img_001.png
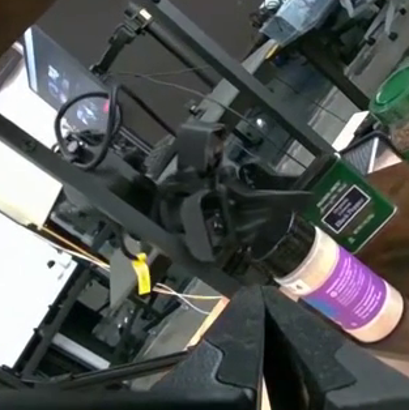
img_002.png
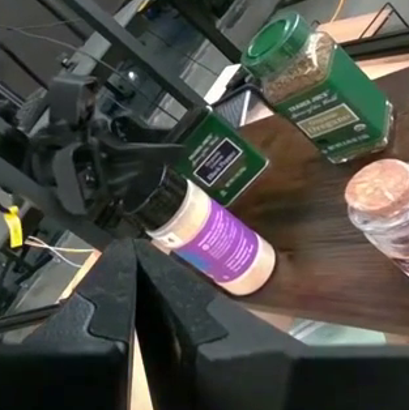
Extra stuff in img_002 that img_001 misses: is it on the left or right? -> right
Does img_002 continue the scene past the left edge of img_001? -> no
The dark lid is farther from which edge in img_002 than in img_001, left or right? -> right
